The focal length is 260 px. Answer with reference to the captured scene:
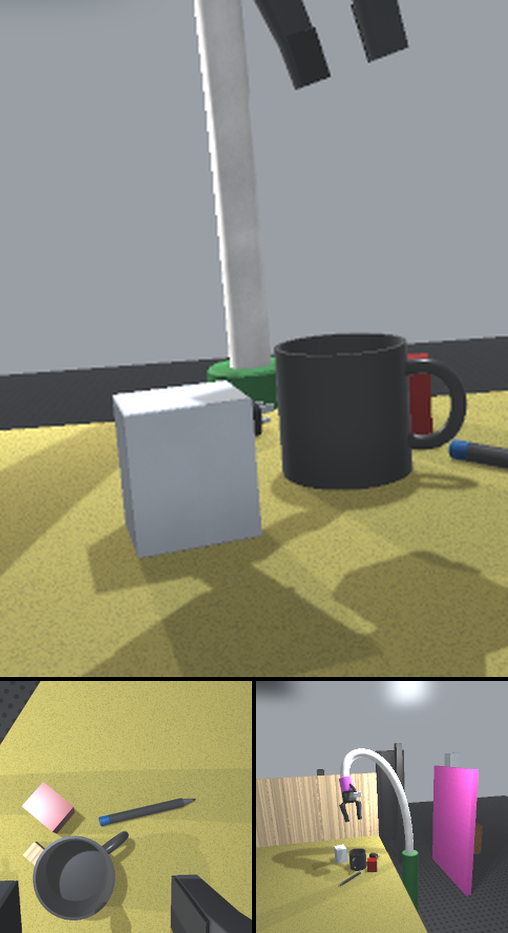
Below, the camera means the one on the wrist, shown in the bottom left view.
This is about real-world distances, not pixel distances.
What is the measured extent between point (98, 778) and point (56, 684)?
0.522 feet

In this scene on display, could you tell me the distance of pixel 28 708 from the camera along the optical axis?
14.84 inches

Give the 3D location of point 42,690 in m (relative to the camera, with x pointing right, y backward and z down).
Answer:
(-0.125, -0.384, -0.175)

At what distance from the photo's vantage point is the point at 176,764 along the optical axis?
0.401 meters

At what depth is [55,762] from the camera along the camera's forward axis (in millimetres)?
372

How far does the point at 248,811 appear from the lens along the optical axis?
408 mm

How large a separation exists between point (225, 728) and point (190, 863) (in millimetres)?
211

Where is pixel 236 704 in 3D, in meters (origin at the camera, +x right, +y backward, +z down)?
(0.167, -0.431, -0.157)

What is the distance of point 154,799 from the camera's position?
38.8 cm

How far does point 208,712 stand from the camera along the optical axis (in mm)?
422

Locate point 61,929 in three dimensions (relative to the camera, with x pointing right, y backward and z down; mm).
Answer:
(-86, -341, 162)

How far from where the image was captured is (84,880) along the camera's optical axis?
0.352 metres

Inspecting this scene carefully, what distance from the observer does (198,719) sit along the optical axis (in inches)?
16.44

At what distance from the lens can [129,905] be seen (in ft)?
1.183
